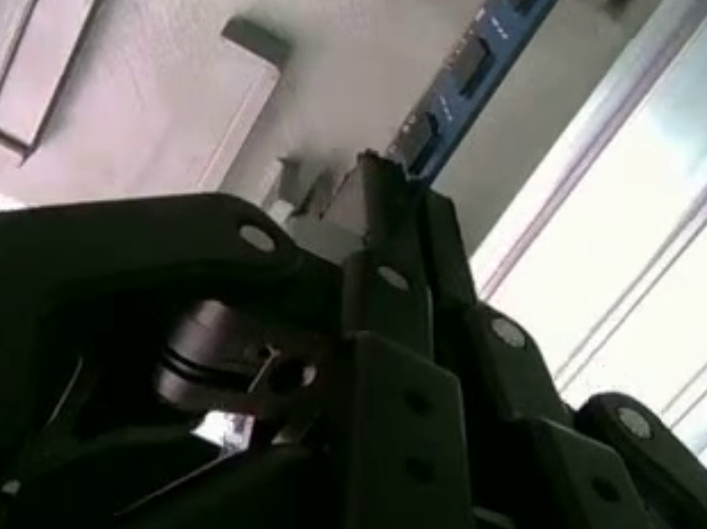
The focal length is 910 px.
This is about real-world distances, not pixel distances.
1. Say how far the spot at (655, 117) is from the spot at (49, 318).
about 19.8 centimeters
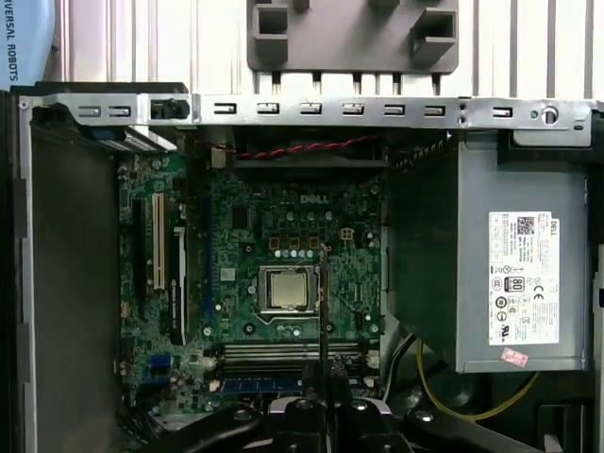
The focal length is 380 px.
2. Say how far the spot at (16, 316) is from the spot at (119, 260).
about 15.6 centimeters
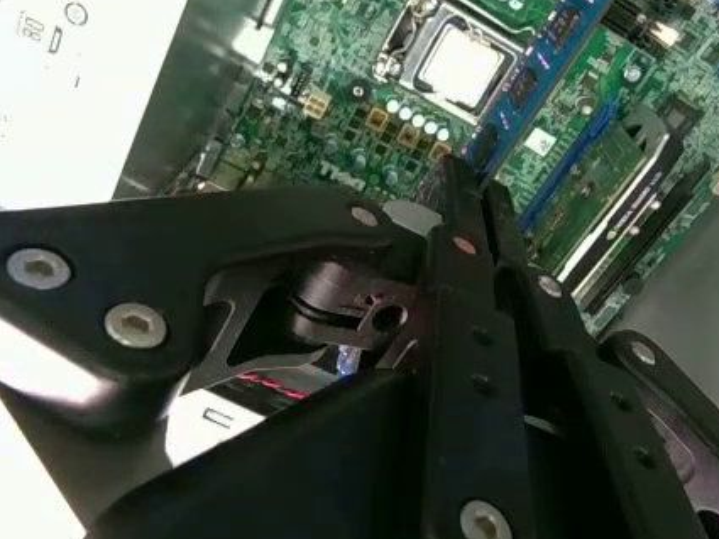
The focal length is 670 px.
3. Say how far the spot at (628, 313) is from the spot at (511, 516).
about 34.3 centimeters
